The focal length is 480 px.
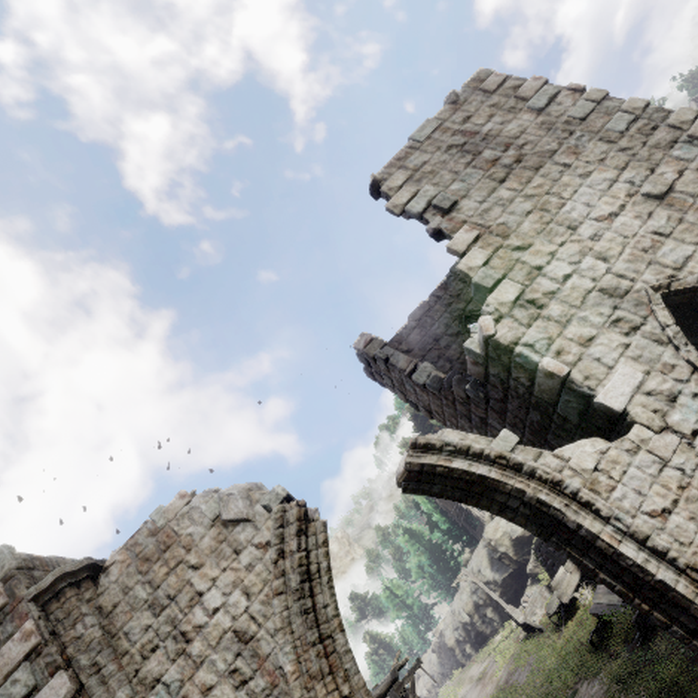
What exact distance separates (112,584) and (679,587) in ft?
23.7

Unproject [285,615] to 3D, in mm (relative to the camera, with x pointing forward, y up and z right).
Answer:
(5981, -3283, -795)

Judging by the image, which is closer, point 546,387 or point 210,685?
point 210,685

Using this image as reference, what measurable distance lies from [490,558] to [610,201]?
36.8m

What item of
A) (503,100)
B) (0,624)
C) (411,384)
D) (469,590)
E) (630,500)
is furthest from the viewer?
(469,590)

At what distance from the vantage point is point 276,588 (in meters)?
6.12

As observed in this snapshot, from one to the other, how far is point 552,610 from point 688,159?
22021 millimetres

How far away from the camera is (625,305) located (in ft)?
23.4

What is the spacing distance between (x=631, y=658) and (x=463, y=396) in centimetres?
1109

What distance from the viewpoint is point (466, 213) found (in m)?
8.78

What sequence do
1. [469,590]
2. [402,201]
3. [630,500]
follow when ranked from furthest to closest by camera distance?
[469,590]
[402,201]
[630,500]

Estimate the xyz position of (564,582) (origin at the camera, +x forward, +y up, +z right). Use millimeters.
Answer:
(22688, -10844, 10057)

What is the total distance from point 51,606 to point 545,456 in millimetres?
7128

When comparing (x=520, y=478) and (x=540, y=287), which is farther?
(x=540, y=287)

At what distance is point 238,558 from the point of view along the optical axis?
6670 mm

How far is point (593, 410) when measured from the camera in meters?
6.95

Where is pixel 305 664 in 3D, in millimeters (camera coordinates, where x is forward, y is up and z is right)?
(5743, -3723, -514)

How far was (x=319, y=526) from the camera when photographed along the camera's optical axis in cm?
686

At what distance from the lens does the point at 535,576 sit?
112 feet

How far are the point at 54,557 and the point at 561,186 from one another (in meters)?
10.8

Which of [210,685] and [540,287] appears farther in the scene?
[540,287]

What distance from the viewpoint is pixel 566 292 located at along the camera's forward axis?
7.48 meters

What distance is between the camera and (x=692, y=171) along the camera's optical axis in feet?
26.4
